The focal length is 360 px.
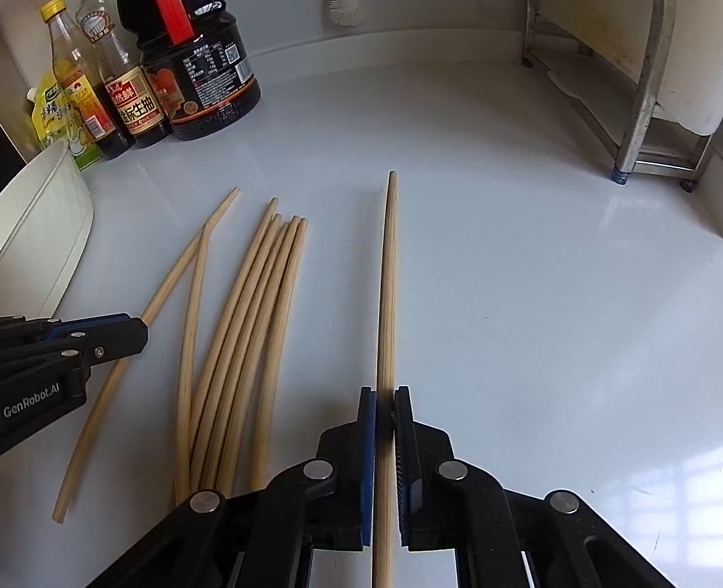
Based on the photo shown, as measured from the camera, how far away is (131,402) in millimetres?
157

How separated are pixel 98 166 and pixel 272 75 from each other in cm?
25.9

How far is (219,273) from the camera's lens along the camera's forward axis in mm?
193

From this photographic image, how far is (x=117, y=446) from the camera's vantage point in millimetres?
144

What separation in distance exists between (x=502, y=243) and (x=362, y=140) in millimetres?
132

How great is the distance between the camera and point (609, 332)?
133 mm

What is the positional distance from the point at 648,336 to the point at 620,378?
0.03m

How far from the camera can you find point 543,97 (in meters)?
0.25

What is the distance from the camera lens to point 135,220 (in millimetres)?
249

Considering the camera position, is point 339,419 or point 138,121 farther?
point 138,121

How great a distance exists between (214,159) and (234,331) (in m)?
0.18

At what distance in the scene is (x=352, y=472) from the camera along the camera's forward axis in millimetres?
78

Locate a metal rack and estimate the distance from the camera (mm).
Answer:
(636, 67), 133 mm

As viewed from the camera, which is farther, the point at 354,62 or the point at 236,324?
the point at 354,62

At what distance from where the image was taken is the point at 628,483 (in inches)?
3.81

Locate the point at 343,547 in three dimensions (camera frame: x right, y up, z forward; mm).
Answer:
(-5, -55, 64)

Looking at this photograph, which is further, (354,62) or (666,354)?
(354,62)

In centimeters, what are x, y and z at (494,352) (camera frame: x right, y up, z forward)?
(5.5, -2.4, 14.0)
